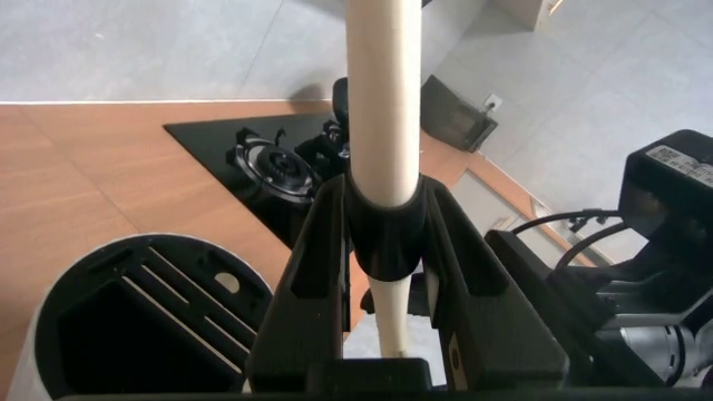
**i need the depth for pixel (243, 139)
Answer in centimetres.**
71cm

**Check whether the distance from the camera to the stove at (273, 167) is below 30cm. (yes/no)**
No

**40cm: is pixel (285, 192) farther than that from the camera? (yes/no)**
Yes

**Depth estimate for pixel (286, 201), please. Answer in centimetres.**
70cm

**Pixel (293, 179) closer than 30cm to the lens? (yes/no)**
No

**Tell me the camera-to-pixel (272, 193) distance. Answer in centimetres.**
68cm

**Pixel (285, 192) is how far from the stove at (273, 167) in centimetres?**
5cm

